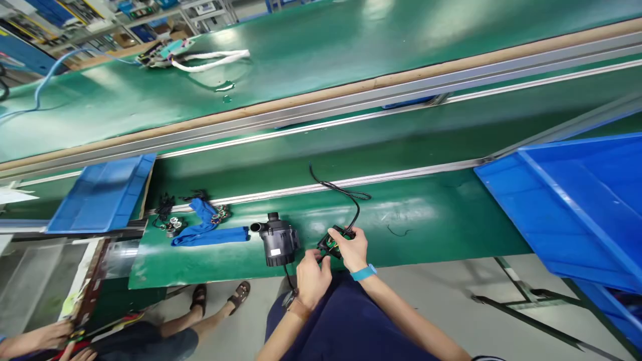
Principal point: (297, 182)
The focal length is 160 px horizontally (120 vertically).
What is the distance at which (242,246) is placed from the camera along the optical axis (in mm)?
651

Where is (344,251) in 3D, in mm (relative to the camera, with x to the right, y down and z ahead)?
(114, 224, 382)

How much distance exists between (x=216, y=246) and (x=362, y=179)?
28.30 inches

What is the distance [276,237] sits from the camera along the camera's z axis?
0.52 metres

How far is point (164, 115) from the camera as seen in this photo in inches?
10.40

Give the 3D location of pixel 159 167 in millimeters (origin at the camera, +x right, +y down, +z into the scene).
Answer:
(-812, -113, 921)

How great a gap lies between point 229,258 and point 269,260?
0.828 ft

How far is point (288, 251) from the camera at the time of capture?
529 mm

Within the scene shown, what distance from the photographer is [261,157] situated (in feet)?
2.59

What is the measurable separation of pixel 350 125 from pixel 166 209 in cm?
109.9

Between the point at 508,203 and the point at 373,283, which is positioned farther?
the point at 508,203

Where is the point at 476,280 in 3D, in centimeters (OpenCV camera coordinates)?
(125.1, 90.9, 109.7)

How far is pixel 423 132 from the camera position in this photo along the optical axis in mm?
757

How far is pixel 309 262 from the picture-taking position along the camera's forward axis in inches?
14.93

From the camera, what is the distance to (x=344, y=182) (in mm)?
648

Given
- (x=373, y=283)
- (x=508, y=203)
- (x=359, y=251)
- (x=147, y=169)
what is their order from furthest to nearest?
(x=147, y=169)
(x=508, y=203)
(x=359, y=251)
(x=373, y=283)

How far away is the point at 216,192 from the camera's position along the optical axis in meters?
0.81

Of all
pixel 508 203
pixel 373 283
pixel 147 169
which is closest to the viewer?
pixel 373 283

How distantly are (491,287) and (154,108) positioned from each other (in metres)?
2.02

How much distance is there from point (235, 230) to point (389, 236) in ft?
2.00

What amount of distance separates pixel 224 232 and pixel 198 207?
0.21 meters

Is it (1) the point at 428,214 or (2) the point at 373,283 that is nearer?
(2) the point at 373,283

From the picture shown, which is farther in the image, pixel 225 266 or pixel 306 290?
pixel 225 266
